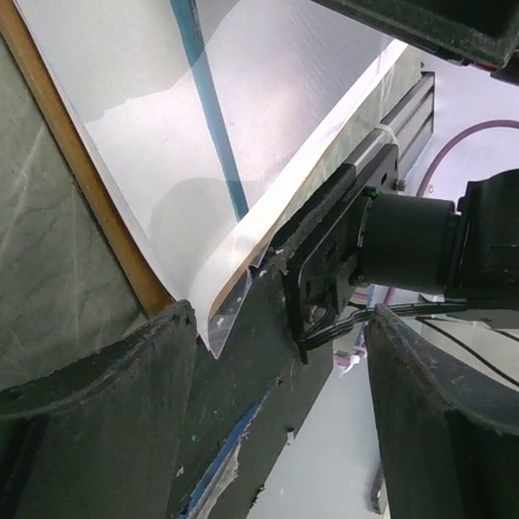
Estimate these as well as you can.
how far forward must the claw go to be level with the brown backing strip
In centimeters, please. Just the number.
Answer: 0.8
Which way should I jog the tool to line it up with the brown backing strip, left or right?
Answer: left
